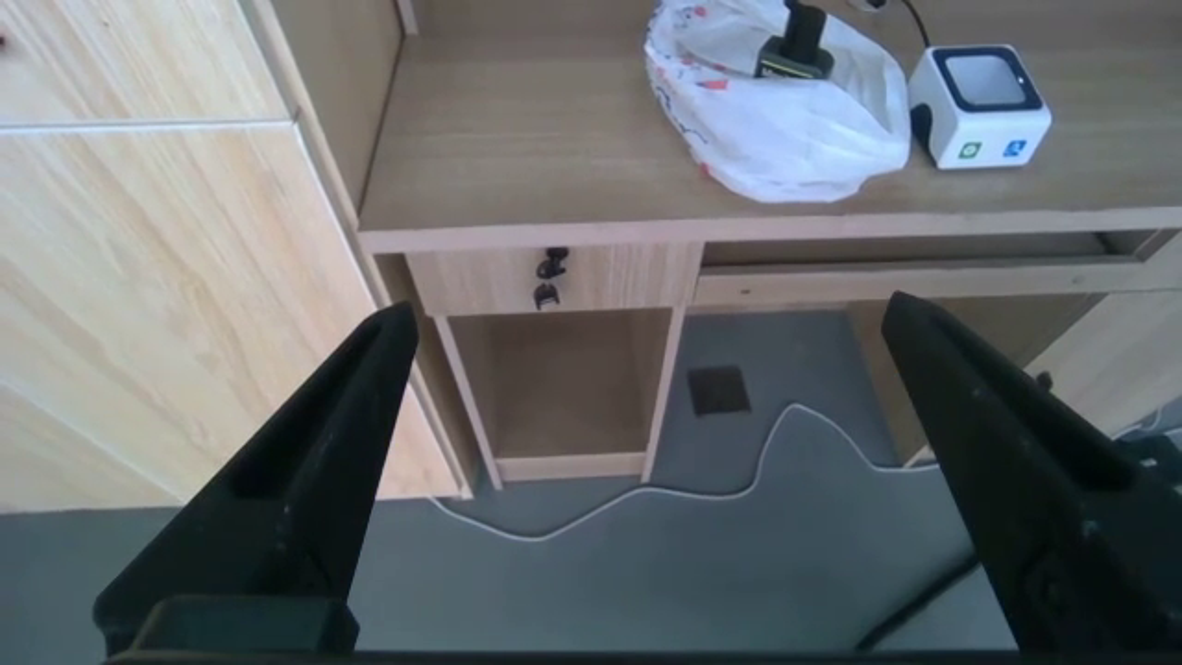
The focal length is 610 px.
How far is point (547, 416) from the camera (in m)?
1.062
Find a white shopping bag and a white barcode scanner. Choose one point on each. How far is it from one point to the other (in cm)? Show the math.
White shopping bag: pixel (741, 150), depth ≈ 54.4 cm
White barcode scanner: pixel (990, 102), depth ≈ 57.8 cm
Difference in the image plane ≈ 25.2 cm
Depth difference = 57.8 - 54.4 = 3.4 cm
Total distance = sqrt(difference in the image plane^2 + depth difference^2) = sqrt(25.2^2 + 3.4^2) = 25.4 cm
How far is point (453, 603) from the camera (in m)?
1.010
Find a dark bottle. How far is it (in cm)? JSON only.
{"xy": [800, 43], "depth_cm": 52.6}
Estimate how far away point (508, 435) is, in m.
1.039
